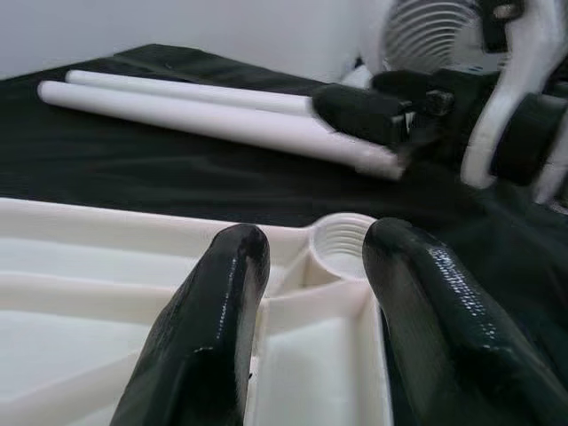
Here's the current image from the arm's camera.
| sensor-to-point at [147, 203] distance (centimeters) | 23.8 |
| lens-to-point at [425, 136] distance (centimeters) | 17.2 |
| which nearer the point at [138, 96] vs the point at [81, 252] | point at [81, 252] |
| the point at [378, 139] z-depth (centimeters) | 17.4 |
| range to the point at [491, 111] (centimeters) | 16.6 |
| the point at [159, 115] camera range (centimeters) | 31.5 |
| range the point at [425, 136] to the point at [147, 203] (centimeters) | 17.5 |
